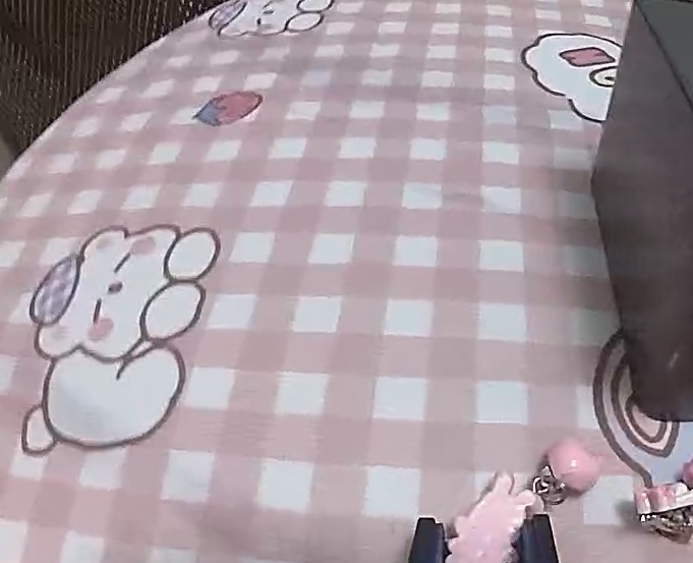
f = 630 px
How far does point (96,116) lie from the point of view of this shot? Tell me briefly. From the viewpoint of this photo, point (96,116) is 261 mm away.
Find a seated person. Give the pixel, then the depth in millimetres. No seated person in view, so I can't say.
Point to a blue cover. This image doesn't seem to have a blue cover in it.
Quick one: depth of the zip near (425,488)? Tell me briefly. I can't find the zip in this picture.
